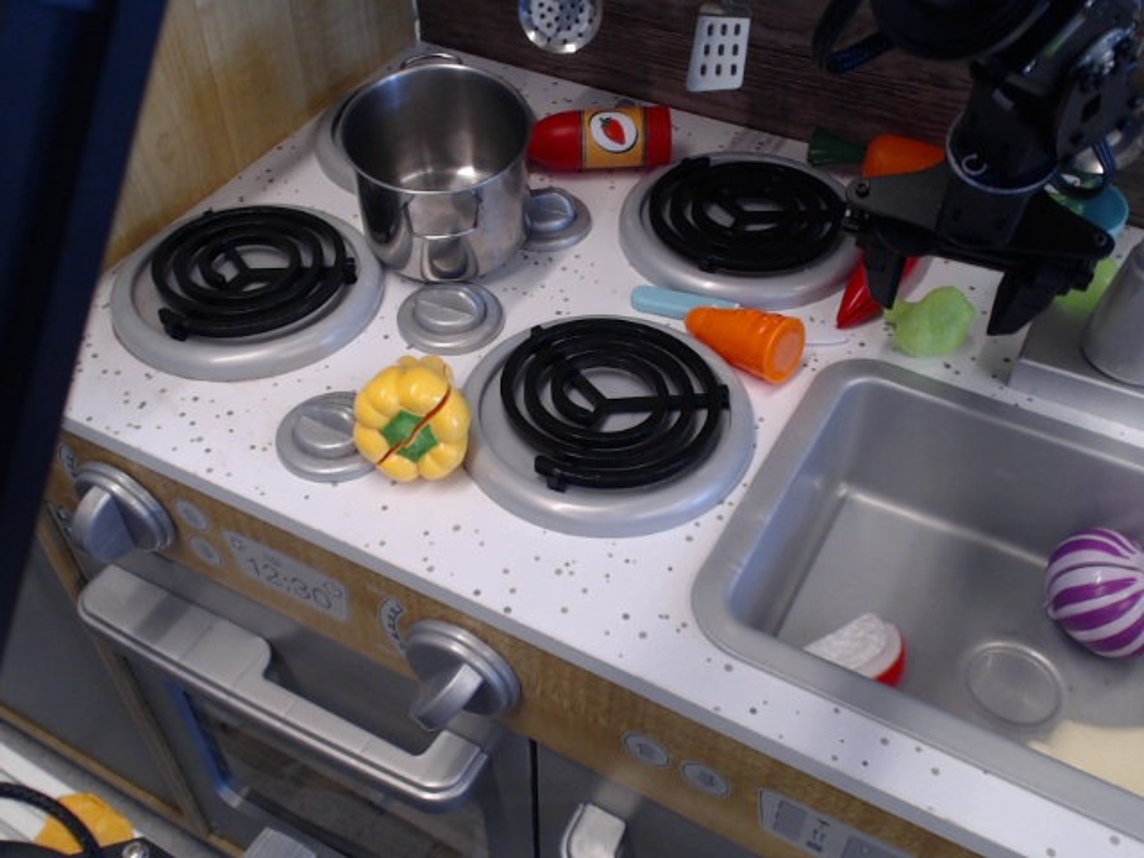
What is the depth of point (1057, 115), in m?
0.359
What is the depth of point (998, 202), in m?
0.407
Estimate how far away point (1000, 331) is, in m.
0.481
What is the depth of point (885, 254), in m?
0.455
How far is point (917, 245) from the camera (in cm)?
45.8
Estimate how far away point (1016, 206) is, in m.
0.405
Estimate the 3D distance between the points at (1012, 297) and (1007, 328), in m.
0.022
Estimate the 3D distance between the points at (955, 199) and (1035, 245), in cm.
4.3
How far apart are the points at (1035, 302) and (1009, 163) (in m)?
0.090
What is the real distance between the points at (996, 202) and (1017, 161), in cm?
3.2
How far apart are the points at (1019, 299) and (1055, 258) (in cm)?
2.2
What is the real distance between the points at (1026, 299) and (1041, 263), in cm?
1.7
